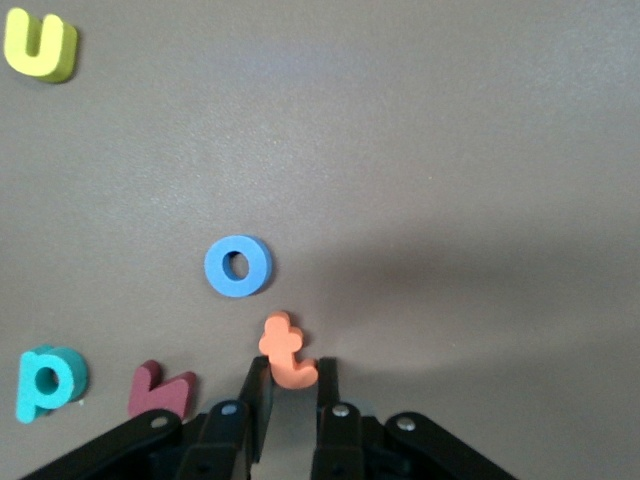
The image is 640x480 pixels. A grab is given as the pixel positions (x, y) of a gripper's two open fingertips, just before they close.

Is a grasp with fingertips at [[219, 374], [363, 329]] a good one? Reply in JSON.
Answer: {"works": true}

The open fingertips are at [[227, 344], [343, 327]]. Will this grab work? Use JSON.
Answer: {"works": true}

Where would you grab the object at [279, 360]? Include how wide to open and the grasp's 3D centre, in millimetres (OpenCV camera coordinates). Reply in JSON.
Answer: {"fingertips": [[241, 359], [334, 333]], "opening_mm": 40, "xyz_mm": [-14, 42, 156]}

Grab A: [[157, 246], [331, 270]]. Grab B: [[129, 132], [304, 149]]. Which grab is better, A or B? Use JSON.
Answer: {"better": "A", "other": "misses"}

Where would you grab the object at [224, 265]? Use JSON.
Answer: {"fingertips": [[230, 331], [246, 195]]}

